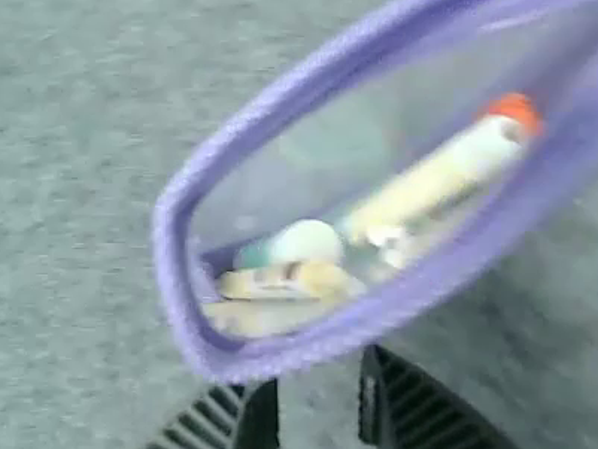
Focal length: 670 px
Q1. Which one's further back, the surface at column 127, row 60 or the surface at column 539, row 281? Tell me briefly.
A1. The surface at column 127, row 60, it's more distant.

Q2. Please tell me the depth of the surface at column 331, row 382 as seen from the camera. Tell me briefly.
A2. Depth: 11.2 inches.

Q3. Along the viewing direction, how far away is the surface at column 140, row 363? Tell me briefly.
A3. I'd estimate 11.7 inches.

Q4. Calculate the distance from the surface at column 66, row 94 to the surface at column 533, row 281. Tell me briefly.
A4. Close to 9.9 inches.

